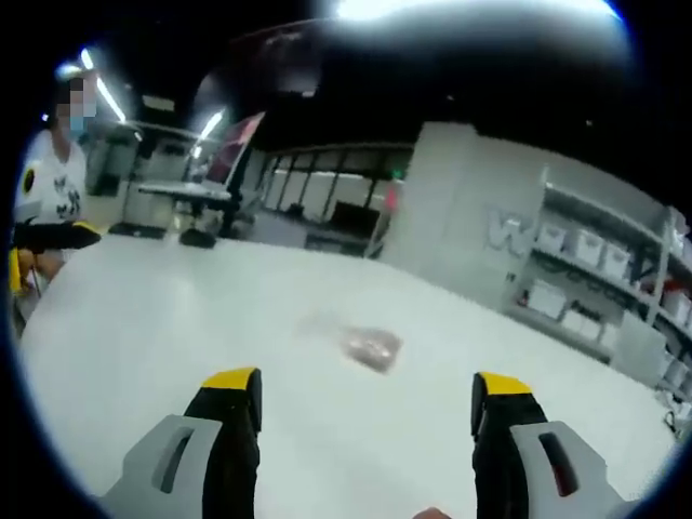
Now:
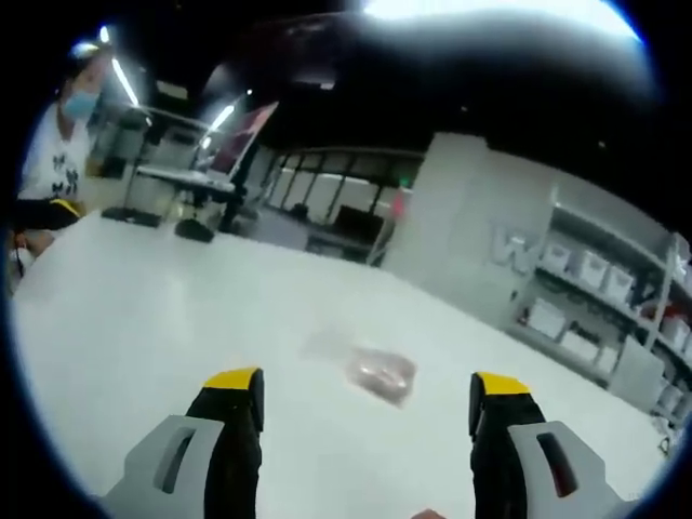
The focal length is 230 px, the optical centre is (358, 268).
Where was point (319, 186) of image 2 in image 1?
[313, 185]
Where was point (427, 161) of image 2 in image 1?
[418, 152]
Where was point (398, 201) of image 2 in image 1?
[392, 193]
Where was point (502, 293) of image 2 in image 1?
[499, 276]
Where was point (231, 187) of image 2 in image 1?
[228, 195]
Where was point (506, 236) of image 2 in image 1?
[501, 219]
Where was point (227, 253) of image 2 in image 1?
[229, 257]
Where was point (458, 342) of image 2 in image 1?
[451, 323]
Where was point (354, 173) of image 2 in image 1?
[347, 169]
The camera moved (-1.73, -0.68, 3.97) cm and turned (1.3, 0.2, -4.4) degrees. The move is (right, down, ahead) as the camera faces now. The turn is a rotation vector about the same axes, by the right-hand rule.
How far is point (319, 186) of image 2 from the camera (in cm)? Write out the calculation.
Same point in image 1: (313, 185)
Lens distortion: small
Without the rotation = (313, 185) rotated by (-1.3, -0.2, 4.4) degrees = (319, 188)
Parallax in y = 188 - 186 = 2 px, too small to triangulate
Depth ≈ 453.7 cm
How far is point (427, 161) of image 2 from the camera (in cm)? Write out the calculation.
Same point in image 1: (418, 152)
Lens distortion: too large to triangulate
Depth ≈ 285.5 cm
